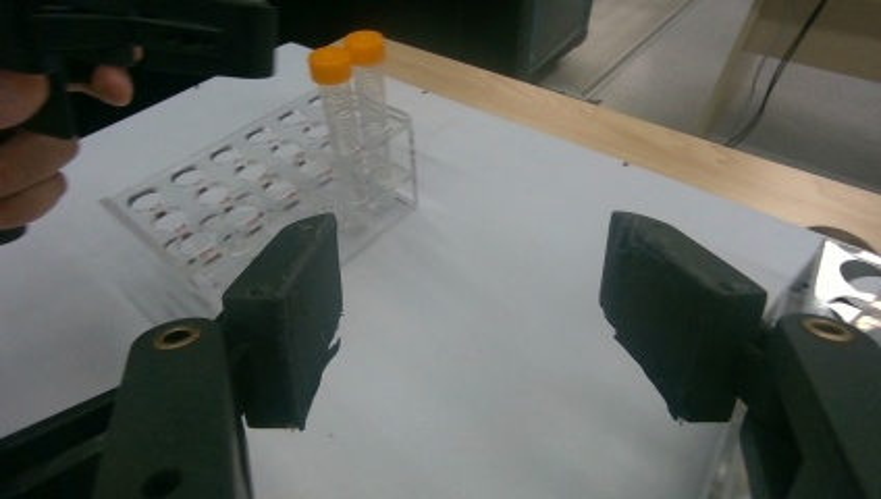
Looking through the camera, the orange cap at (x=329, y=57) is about 21.9 cm away.
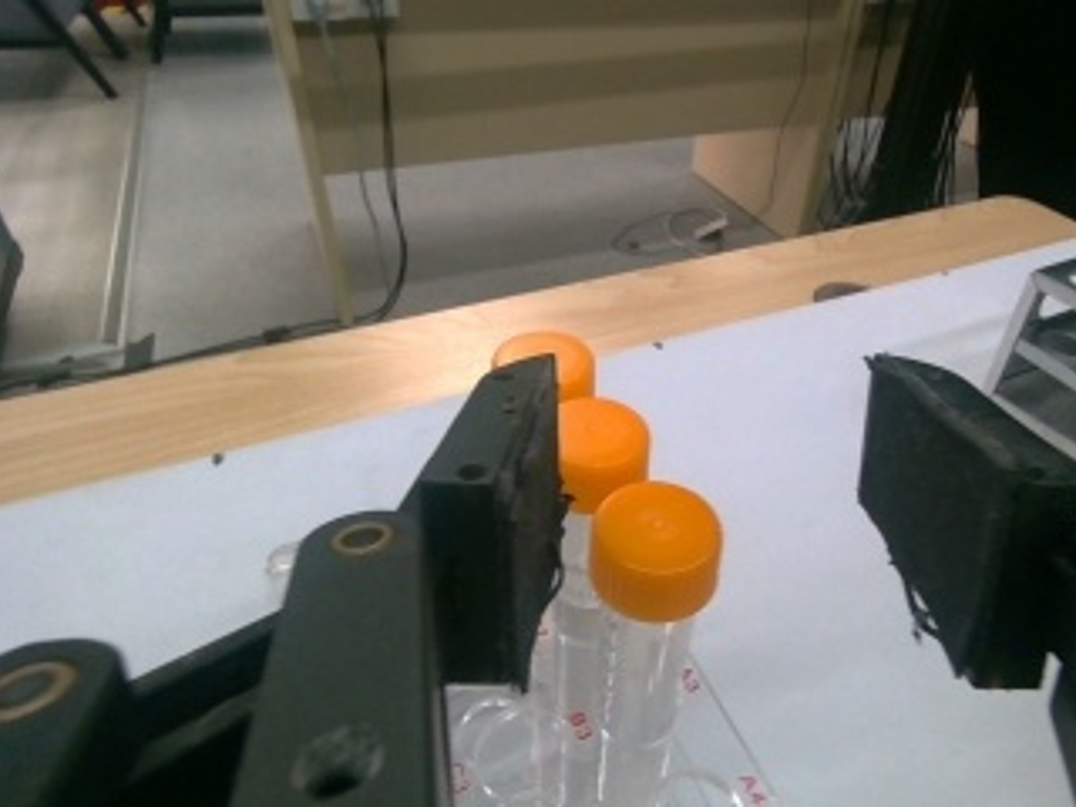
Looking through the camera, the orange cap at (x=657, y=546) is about 11.2 cm away.
